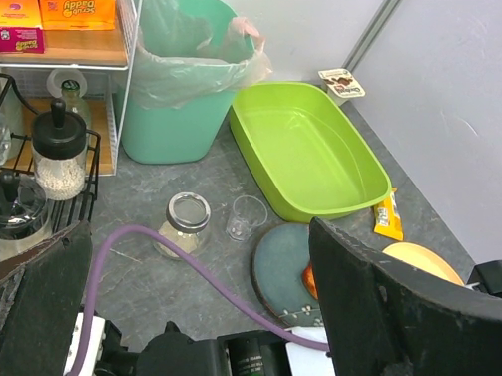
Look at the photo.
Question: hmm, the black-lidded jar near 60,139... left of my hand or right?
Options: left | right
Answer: left

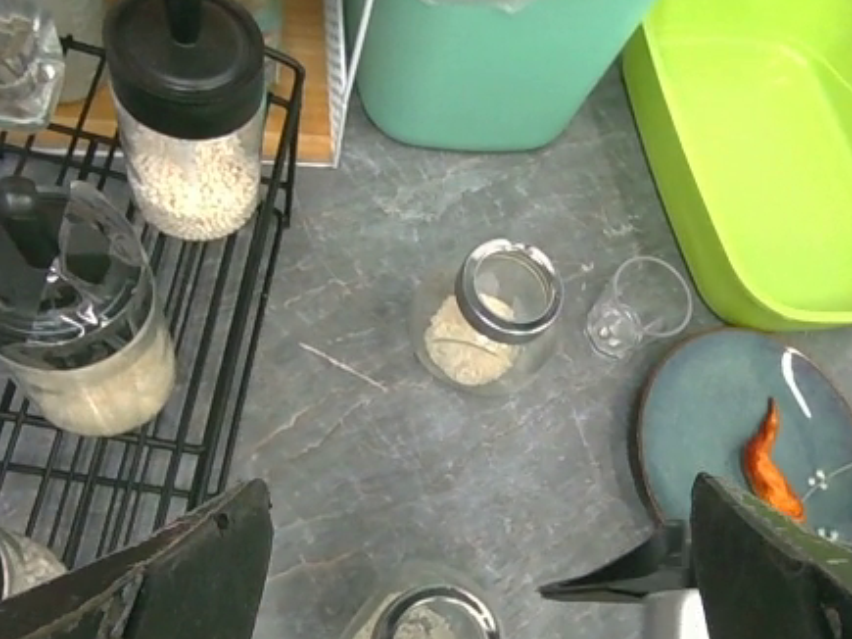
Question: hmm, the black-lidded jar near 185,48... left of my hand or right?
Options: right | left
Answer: left

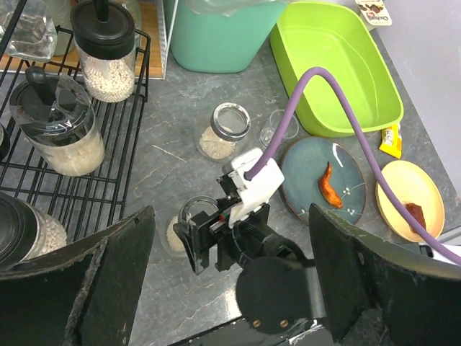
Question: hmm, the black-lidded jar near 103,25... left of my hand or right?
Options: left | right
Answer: left

